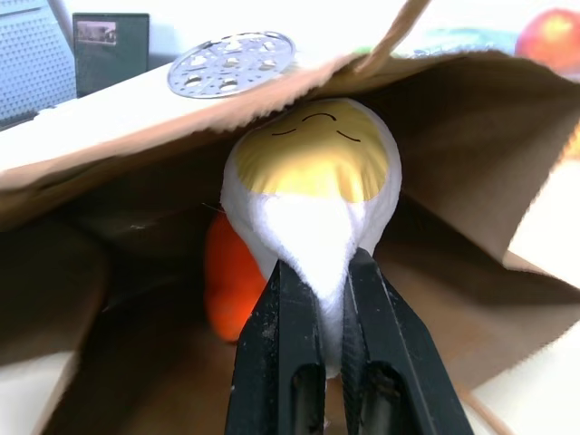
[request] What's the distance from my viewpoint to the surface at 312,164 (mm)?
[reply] Its depth is about 84 mm.
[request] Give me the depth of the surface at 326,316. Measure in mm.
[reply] It's 72 mm away.
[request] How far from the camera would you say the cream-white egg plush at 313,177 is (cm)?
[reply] Approximately 8.2 cm.
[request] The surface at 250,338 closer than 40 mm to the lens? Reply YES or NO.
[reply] NO
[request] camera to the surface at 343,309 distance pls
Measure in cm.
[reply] It's 7.2 cm away.
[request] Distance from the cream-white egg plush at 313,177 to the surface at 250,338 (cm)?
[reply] About 3.8 cm apart.
